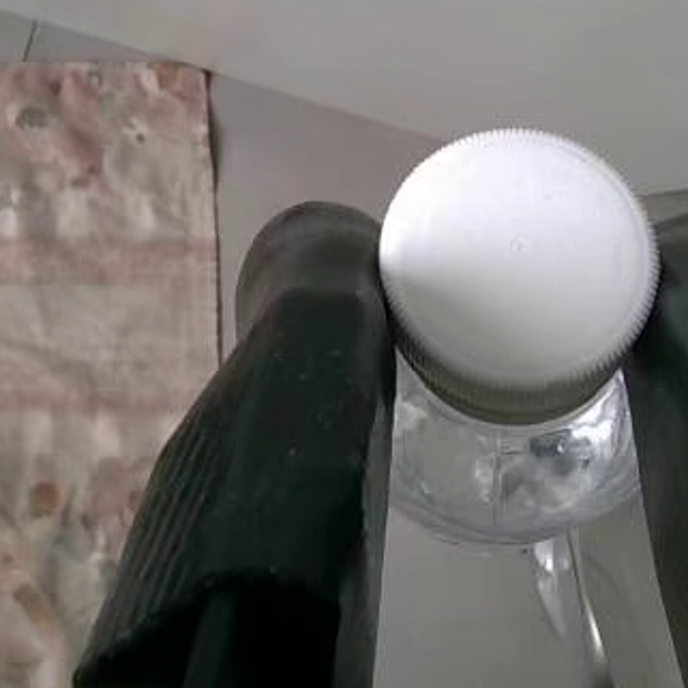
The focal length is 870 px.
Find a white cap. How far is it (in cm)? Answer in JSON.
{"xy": [519, 268], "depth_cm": 8.2}
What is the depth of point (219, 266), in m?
0.659
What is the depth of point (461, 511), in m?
0.118
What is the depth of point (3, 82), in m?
0.659
